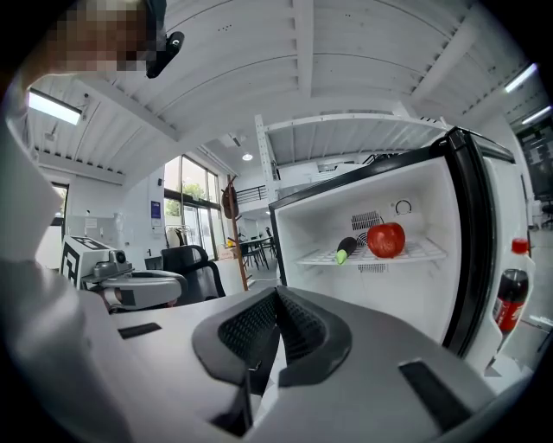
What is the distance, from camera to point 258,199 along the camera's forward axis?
21.138 ft

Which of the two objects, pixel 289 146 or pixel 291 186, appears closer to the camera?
pixel 291 186

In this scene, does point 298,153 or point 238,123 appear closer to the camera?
point 298,153

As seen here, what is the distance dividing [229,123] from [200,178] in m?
4.329

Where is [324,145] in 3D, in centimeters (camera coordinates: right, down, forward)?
(43.3, -68.3, 104.5)

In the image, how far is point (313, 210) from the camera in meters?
0.386

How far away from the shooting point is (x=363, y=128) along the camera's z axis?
789 mm

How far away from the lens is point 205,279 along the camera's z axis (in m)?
0.829

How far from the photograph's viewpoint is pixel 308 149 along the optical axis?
107.9cm

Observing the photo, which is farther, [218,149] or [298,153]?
[218,149]

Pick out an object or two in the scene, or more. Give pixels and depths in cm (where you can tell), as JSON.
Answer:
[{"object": "eggplant", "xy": [346, 249], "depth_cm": 29.1}, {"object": "fridge door", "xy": [470, 234]}, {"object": "apple", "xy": [386, 240], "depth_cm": 19.8}]

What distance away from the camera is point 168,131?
4.221ft

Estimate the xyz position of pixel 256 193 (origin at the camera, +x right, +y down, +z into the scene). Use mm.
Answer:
(-1014, -1427, 6469)

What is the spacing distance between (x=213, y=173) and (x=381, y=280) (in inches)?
274.04

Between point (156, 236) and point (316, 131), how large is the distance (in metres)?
3.799

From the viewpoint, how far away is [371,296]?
35.2 centimetres

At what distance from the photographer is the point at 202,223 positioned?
471.1 centimetres

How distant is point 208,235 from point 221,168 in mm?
3230
